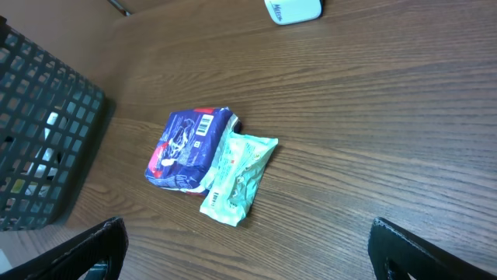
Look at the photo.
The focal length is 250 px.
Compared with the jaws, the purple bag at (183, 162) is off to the left.
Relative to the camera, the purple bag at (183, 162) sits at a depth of three hundred fifty-eight millimetres.
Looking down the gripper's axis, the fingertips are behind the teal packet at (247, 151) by two hundred thirty-one millimetres.
